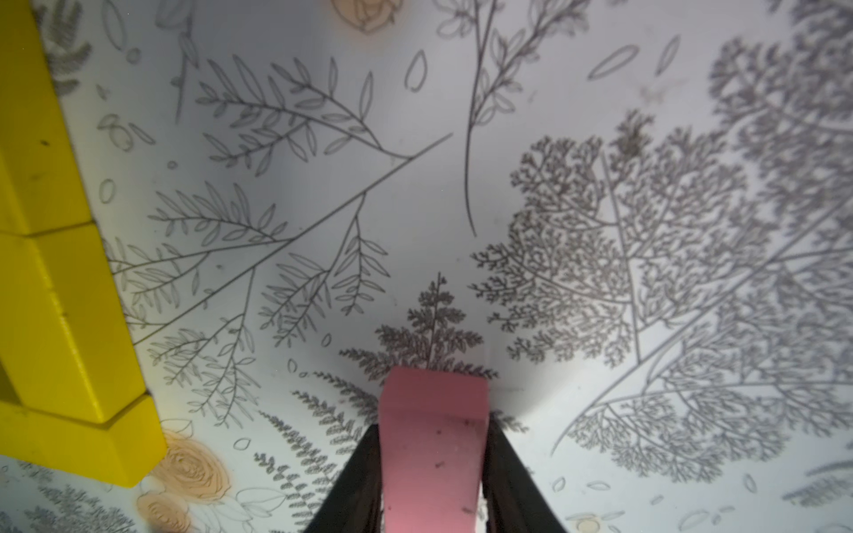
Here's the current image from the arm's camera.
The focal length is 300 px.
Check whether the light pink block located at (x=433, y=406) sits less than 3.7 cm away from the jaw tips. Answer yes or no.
yes
